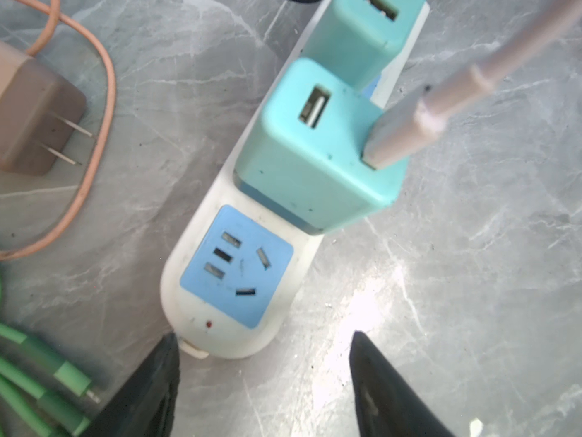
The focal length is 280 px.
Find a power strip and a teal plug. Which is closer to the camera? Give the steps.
Power strip: pixel (210, 333), depth ≈ 10.4 cm
Teal plug: pixel (359, 36), depth ≈ 8.3 cm
Comparison: 8.3 < 10.4
Closer: teal plug
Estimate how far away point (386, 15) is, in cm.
8.6
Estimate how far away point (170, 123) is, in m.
0.143
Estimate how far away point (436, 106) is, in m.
0.053
